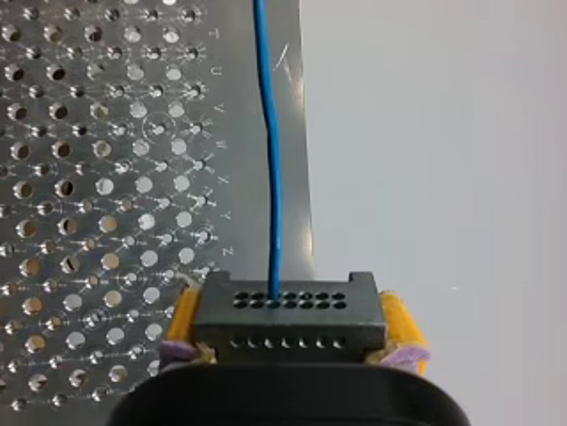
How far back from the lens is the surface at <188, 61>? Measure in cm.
Roughly 29.5 centimeters
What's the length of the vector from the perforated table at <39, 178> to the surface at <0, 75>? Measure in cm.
Roughly 5.5 centimeters
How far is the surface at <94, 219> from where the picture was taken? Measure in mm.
Roughly 284 millimeters
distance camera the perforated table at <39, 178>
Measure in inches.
Roughly 11.0 inches
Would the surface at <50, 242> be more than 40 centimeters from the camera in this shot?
No
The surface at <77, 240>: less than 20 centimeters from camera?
No
